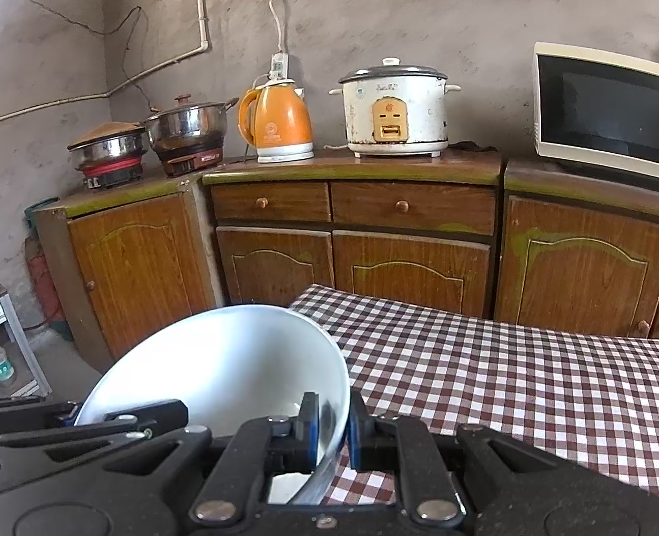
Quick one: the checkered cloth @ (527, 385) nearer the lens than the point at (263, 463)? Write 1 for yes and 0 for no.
0
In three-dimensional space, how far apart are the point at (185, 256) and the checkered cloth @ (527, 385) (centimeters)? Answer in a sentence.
The actual distance between the point at (185, 256) and the checkered cloth @ (527, 385) is close to 94.3 cm.
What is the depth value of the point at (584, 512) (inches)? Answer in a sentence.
From the lens, the point at (584, 512) is about 1.7 in away.
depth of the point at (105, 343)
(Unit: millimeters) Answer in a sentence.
The estimated depth of the point at (105, 343) from the camera is 1074 mm.
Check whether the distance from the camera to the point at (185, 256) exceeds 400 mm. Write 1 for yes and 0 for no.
1
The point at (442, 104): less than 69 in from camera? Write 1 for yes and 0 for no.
1
